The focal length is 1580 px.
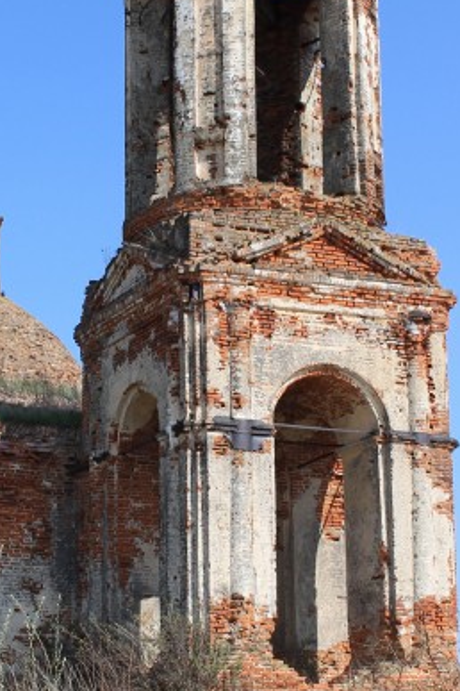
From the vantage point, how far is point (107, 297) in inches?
743

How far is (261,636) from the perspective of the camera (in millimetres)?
15643

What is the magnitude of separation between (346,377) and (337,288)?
38.4 inches

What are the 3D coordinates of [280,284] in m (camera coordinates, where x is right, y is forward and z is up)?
(0.54, 16.87, 0.65)

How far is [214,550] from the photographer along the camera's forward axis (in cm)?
1564

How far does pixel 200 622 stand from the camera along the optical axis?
50.6 ft

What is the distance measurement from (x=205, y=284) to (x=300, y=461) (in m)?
3.53

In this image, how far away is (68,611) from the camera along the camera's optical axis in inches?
752

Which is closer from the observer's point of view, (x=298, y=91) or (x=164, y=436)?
(x=164, y=436)

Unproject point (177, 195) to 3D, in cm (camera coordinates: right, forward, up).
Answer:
(-60, 1798, 171)

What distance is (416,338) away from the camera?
57.5ft

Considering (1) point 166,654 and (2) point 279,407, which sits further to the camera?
(2) point 279,407

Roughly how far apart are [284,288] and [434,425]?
2.26 metres

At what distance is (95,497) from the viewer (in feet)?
61.5

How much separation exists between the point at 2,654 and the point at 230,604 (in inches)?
153

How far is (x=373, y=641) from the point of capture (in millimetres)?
16759

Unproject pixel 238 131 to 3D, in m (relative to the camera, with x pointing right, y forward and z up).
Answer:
(0.09, 17.82, 2.42)

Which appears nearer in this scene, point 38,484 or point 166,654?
point 166,654

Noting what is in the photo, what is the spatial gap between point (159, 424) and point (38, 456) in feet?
8.25

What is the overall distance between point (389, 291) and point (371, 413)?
1366 mm

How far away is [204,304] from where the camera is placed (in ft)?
53.7
